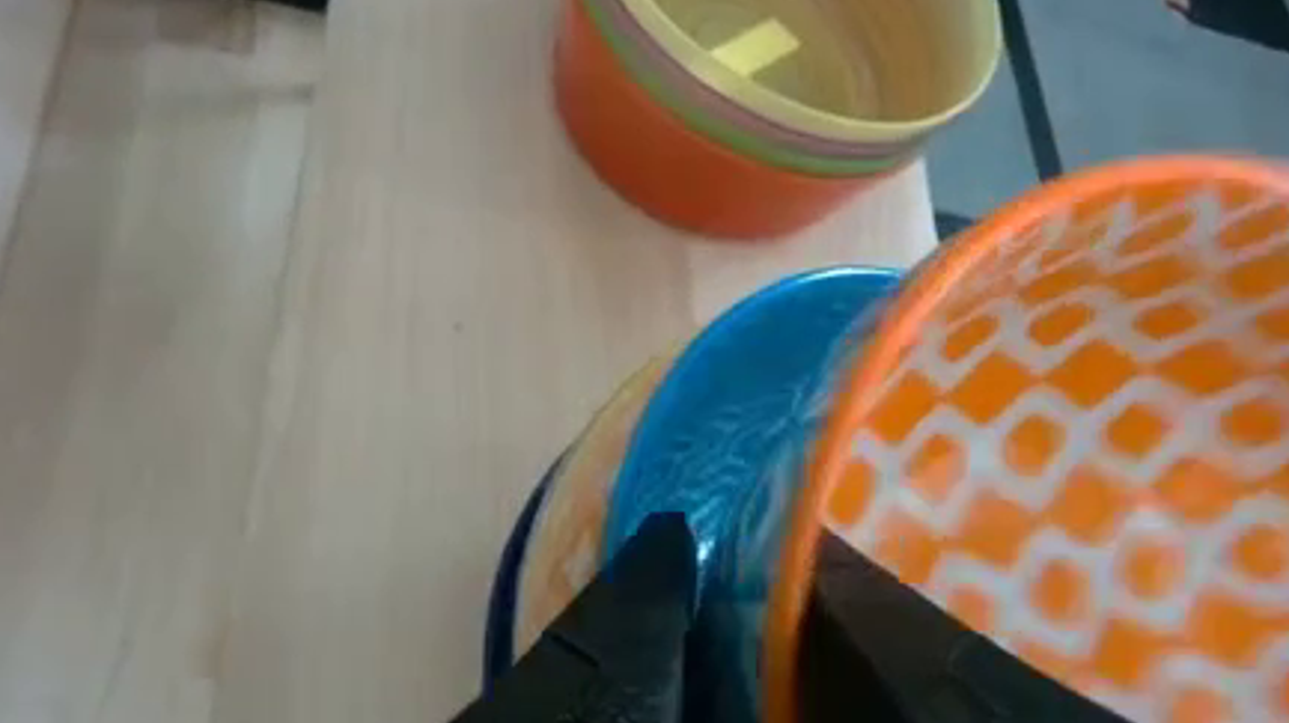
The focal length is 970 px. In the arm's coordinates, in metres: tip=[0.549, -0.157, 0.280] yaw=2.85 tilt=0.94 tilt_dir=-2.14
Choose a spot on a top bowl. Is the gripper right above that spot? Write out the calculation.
Top bowl: pixel (1198, 465)
Going straight down, the gripper lands at: (751, 567)
Offset right in the picture ≈ 0.076 m
Offset up in the picture ≈ 0.027 m
Picture right, in the arm's axes = (cos(yaw), sin(yaw)) = (cos(2.85), sin(2.85)) = (-0.958, 0.287)
Picture up, in the arm's axes = (-sin(yaw), cos(yaw)) = (-0.287, -0.958)
Move = offset right × picture right + offset up × picture up = 0.076 × (-0.958, 0.287) + 0.027 × (-0.287, -0.958) = (-0.081, -0.004) m
Goal = tip + move = (0.549, -0.157) + (-0.081, -0.004) = (0.468, -0.161) m
Length of the move = √((-0.081)² + (-0.004)²) = 0.081 m
Lined up (within 0.02 m)? 0.081 ≥ 0.02, so no
